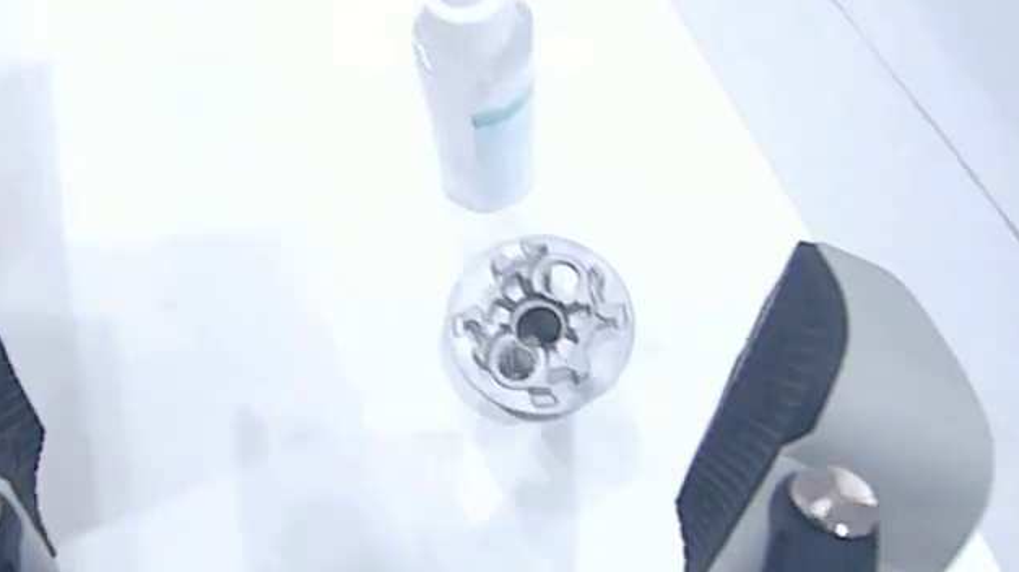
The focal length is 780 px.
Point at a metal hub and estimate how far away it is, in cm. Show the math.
Pixel: (535, 319)
Edge pixels: (447, 326), (633, 326)
Apparent span = 633 - 447 = 186 px
Real span: about 5.7 cm
Depth = focal length * real span / apparent span = 780 * 5.7 / 186 = 23.9 cm
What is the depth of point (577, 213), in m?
0.31
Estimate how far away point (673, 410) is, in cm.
27.8
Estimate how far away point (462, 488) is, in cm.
28.0
